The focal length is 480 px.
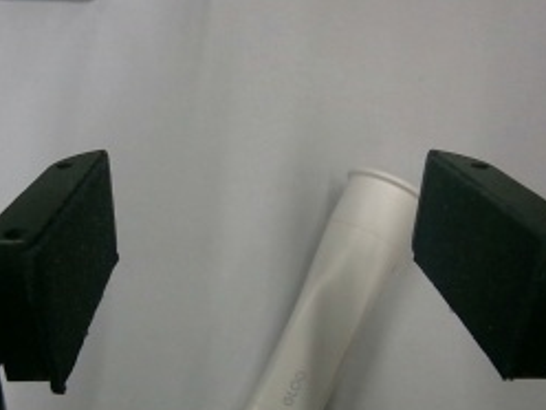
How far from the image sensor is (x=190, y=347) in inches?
6.43

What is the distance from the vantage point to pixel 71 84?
7.49 inches

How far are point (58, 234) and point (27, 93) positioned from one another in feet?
0.471

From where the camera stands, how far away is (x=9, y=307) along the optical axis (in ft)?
0.227

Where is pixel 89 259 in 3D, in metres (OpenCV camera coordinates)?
(-0.035, 0.010, 0.089)

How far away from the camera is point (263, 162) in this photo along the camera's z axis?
177 mm

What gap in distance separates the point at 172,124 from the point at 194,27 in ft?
0.140

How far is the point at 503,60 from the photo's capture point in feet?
0.591

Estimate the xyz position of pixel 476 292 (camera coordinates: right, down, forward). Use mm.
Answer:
(37, 16, 90)

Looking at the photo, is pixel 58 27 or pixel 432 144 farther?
pixel 58 27

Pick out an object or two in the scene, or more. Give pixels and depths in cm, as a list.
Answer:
- white tube (329, 316): 14.4 cm

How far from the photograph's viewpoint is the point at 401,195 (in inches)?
5.80

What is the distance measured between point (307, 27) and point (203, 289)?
0.356 ft

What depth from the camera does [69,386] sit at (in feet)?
0.533

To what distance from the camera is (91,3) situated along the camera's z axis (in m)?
0.199

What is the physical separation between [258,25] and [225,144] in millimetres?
51

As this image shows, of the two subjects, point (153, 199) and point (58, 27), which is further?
point (58, 27)

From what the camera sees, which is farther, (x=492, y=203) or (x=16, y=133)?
(x=16, y=133)
